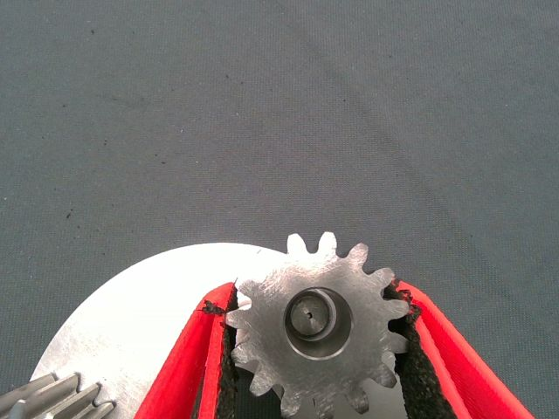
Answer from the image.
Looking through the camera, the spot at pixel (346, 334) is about 0.073m away.
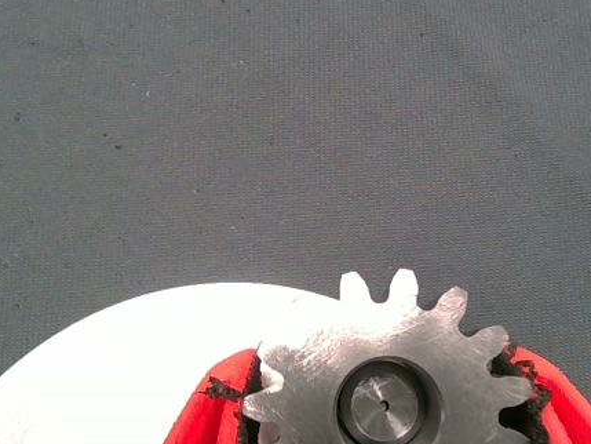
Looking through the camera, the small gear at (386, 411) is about 0.076m away.
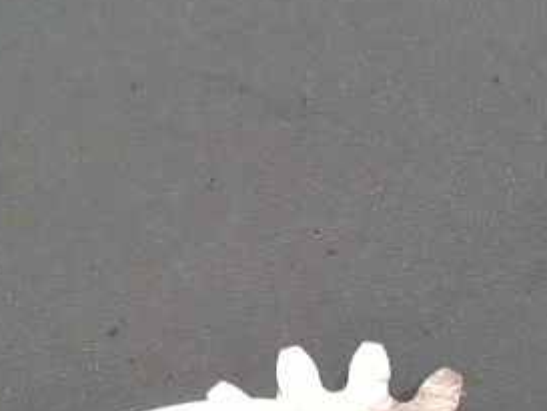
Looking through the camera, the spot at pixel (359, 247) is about 0.141m away.
